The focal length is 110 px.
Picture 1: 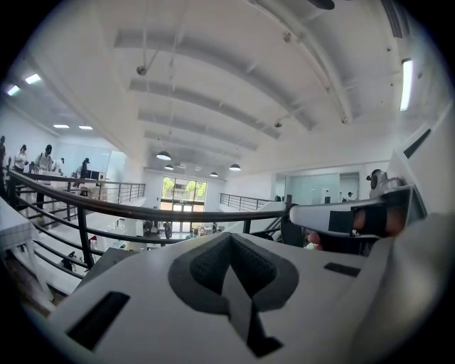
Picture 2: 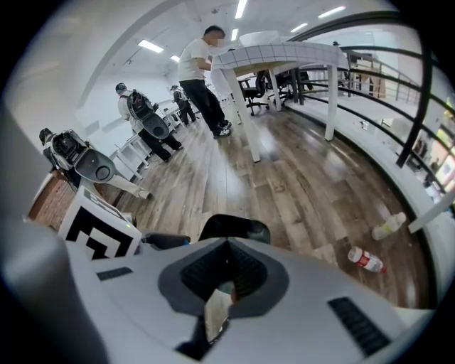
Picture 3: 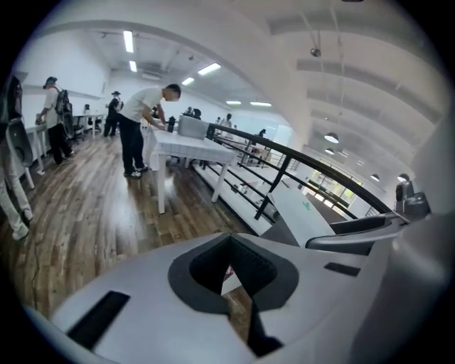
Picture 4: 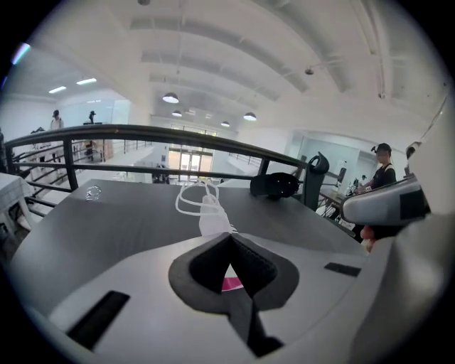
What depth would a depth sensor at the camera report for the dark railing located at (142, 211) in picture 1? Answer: Approximately 1.9 feet.
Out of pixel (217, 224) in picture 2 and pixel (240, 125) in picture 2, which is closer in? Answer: Pixel (217, 224) in picture 2.
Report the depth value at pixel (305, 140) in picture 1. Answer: Approximately 11.6 feet.
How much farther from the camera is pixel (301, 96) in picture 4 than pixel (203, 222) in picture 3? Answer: 6.6 feet.
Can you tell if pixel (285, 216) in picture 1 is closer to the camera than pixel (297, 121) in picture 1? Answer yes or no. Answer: Yes.
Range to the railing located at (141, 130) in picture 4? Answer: Approximately 1.4 feet.
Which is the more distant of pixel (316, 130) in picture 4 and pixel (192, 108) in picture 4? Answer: Pixel (192, 108) in picture 4.
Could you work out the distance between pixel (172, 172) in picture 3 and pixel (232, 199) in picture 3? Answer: Approximately 3.9 feet.
